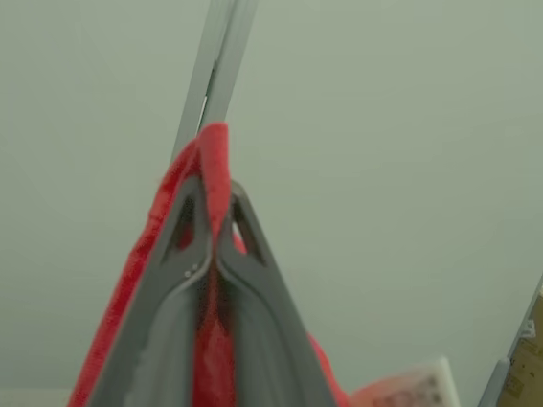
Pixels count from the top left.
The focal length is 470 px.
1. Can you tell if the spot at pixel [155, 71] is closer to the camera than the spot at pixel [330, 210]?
Yes.
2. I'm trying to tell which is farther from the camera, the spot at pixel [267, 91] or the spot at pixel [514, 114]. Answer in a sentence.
The more distant is the spot at pixel [514, 114].
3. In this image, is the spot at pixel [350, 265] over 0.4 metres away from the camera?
Yes.
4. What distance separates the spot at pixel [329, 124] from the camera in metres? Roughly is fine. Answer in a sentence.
It's roughly 0.66 metres from the lens.
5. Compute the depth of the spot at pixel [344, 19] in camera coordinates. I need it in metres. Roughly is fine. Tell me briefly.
Looks like 0.61 metres.
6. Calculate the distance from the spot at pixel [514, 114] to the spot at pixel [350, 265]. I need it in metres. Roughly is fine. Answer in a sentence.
The distance is about 0.35 metres.
